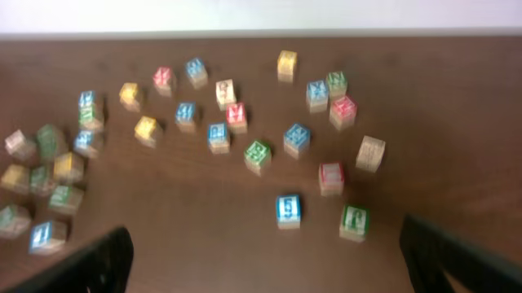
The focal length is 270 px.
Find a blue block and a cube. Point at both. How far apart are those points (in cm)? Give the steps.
Blue block: at (298, 133), depth: about 39.9 cm
Cube: at (370, 154), depth: about 36.7 cm
Offset in the image plane: about 10.1 cm
Depth offset = 39.9 - 36.7 = 3.2 cm
Total distance = sqrt(offset in the image plane^2 + depth offset^2) = sqrt(10.1^2 + 3.2^2) = 10.6 cm
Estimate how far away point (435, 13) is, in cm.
47.1
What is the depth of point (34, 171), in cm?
44.0
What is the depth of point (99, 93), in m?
0.55
